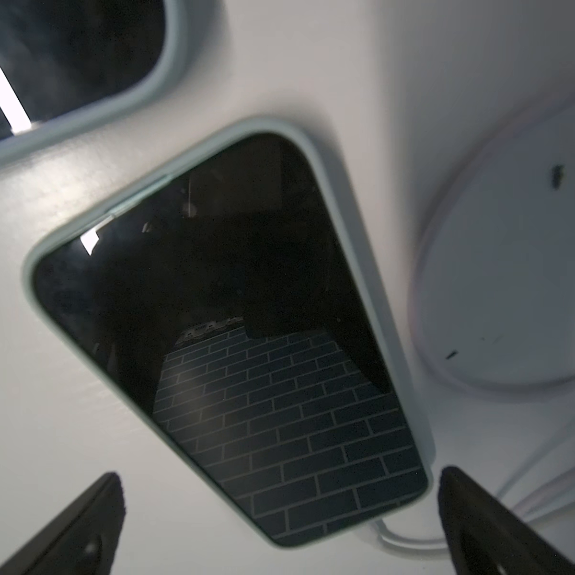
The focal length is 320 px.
[INFO] the pale green case located at [231, 324] offset from gripper (L/R): 13 mm to the left
[INFO] approach-axis distance from fingertips to the pale green case located at [231, 324]: 22 mm
[INFO] Up/down to aim the fingers at the pale green case located at [231, 324] (camera frame): Up
